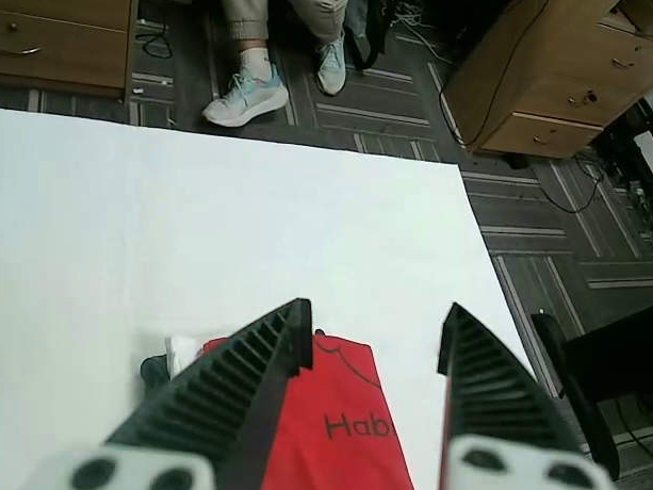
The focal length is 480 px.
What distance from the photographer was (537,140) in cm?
171.3

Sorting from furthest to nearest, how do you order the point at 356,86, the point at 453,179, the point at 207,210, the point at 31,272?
1. the point at 356,86
2. the point at 453,179
3. the point at 207,210
4. the point at 31,272

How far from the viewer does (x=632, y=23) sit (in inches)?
56.15

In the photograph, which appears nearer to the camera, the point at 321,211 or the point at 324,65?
the point at 321,211

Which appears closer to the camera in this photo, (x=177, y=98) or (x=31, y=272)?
(x=31, y=272)

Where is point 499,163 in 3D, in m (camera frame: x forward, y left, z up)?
(1.802, -0.652, 0.308)

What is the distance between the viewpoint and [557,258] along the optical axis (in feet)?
5.455

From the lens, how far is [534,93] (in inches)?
59.24

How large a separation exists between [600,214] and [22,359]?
6.610ft

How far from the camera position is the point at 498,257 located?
1563 mm

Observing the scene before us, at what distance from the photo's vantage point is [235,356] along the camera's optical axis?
109 millimetres

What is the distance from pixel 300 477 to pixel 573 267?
1.629 metres

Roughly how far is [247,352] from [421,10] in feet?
7.587

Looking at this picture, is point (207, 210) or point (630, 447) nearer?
point (207, 210)

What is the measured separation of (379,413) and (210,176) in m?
0.260

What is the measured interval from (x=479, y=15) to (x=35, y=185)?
1956 millimetres

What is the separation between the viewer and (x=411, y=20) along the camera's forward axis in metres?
2.064

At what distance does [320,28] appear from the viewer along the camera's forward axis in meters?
1.349

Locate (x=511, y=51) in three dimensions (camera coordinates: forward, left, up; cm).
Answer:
(155.2, -60.2, 62.8)

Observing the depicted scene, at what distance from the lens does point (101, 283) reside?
372 millimetres

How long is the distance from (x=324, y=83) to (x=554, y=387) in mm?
1197

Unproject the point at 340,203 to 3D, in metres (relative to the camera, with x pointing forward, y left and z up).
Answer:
(0.494, -0.014, 0.042)

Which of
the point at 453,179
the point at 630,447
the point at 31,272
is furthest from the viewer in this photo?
the point at 630,447
